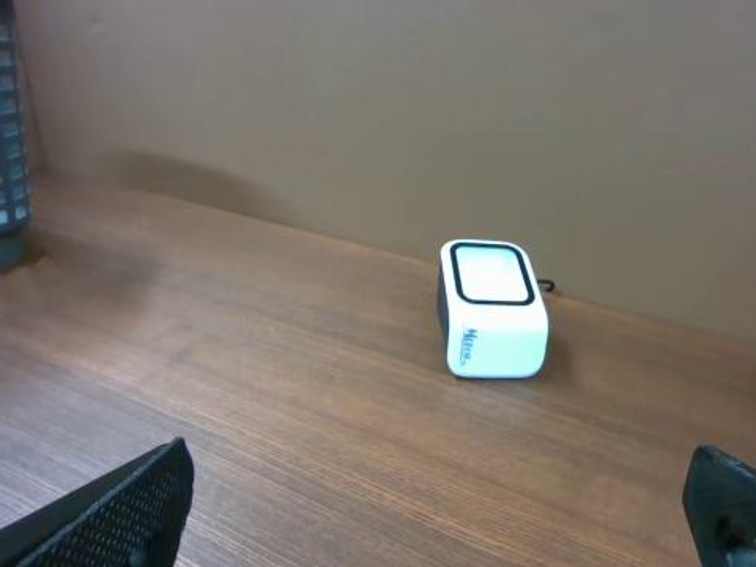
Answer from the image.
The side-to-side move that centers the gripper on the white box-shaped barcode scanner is 0.044 m to the right.
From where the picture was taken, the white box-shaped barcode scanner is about 0.448 m away.
